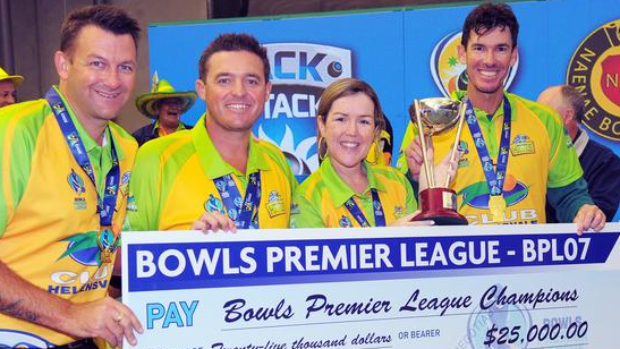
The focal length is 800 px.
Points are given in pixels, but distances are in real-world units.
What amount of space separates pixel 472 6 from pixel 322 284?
12.3 feet

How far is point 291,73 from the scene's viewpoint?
5.85 m

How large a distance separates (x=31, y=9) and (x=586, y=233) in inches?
368

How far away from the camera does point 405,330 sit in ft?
7.52

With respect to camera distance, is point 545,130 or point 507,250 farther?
point 545,130

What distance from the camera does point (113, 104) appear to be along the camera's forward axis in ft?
7.40

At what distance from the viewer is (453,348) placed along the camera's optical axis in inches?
92.3

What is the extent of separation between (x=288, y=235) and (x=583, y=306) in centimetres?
102

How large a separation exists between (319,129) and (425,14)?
2.96m

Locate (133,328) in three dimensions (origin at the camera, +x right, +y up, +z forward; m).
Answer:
(-0.44, -0.38, 2.00)

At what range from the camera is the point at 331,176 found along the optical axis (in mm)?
2749

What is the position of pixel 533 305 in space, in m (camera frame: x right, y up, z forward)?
(0.69, -0.40, 2.47)

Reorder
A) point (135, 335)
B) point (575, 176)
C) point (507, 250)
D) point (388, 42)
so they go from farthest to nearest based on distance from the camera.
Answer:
point (388, 42)
point (575, 176)
point (507, 250)
point (135, 335)

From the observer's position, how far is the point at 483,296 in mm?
2406

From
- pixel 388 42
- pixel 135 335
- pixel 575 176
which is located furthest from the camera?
pixel 388 42

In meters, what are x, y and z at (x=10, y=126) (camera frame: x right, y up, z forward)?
(-0.77, 0.12, 2.05)

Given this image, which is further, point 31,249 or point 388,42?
point 388,42

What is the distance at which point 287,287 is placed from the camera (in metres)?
2.18

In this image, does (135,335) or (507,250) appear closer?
(135,335)

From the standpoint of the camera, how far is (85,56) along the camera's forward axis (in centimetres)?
225

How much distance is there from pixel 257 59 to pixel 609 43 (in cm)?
334

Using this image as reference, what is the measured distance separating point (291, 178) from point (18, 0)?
8654 mm

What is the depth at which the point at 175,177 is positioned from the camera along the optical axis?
8.28ft
